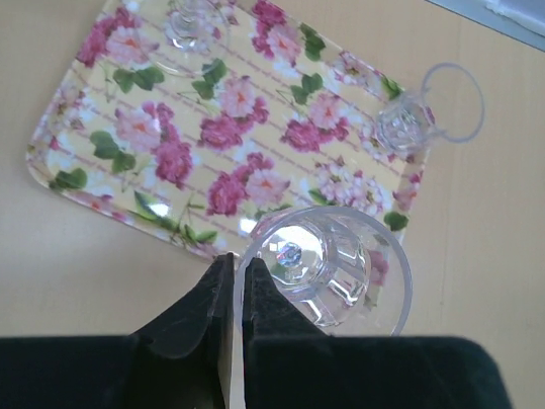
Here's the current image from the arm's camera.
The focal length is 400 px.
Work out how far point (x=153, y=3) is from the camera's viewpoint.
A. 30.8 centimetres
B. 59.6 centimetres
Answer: A
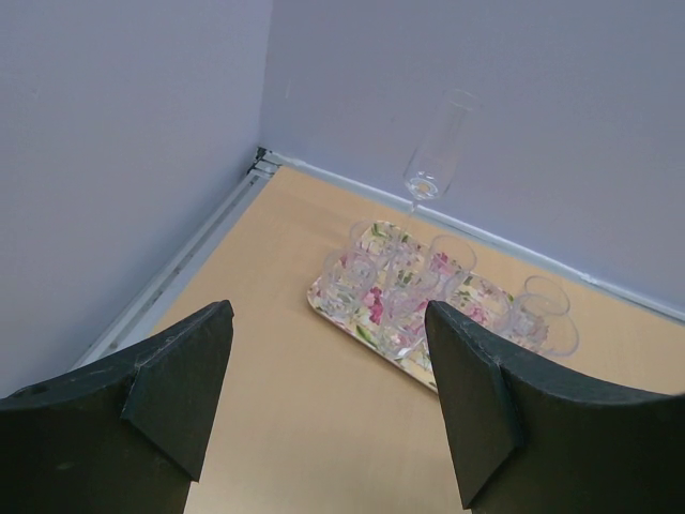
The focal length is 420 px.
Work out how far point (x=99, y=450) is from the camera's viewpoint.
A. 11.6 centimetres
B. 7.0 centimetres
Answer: B
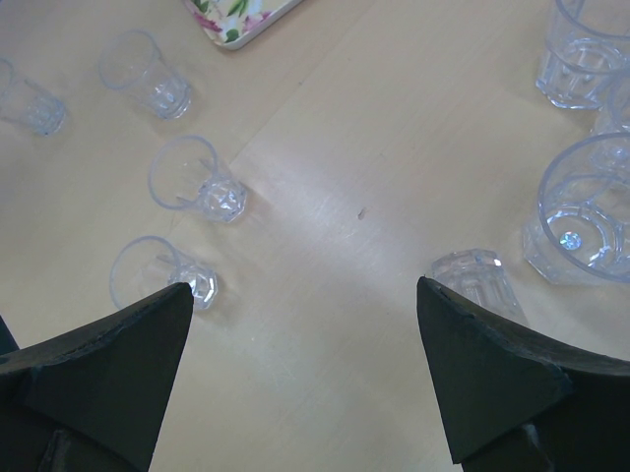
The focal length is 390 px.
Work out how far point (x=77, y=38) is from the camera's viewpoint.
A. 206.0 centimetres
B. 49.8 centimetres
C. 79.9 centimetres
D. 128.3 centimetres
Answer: B
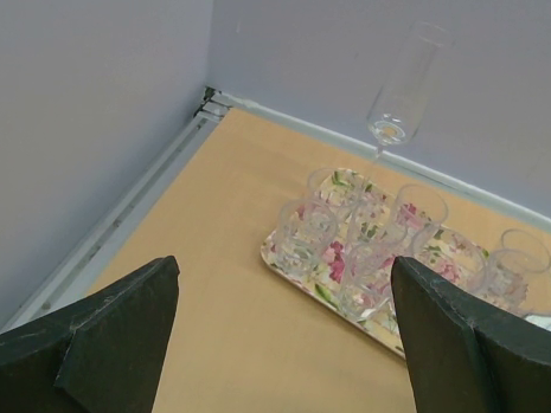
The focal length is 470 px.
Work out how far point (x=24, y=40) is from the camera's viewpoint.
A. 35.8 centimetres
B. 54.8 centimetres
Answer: A
